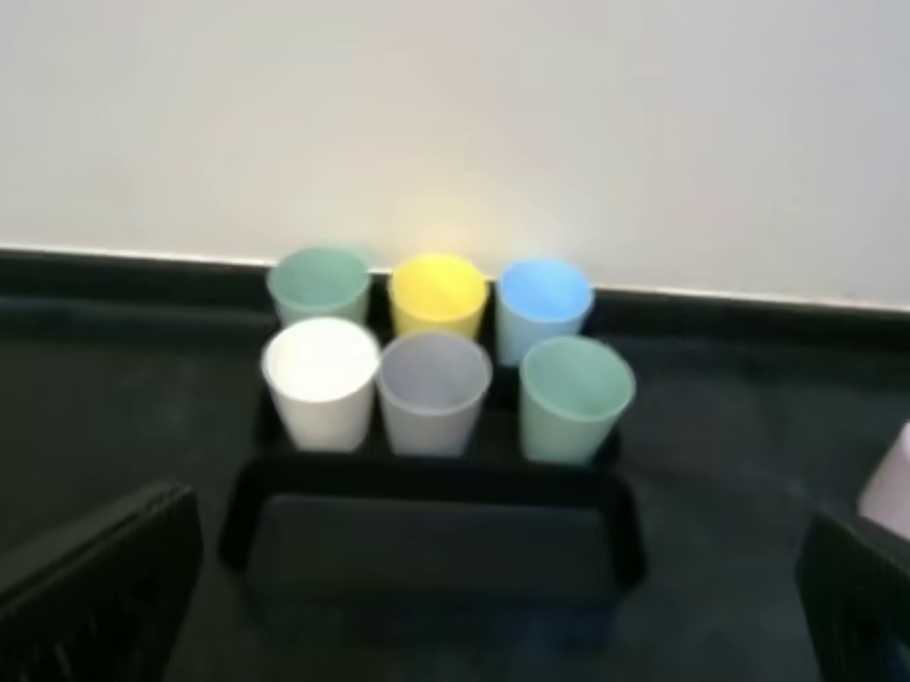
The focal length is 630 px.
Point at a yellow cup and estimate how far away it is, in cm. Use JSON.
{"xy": [439, 289], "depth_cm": 49.6}
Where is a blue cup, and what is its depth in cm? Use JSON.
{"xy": [544, 285], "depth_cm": 51.0}
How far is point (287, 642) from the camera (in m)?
0.38
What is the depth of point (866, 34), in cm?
40.7
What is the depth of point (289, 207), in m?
0.49
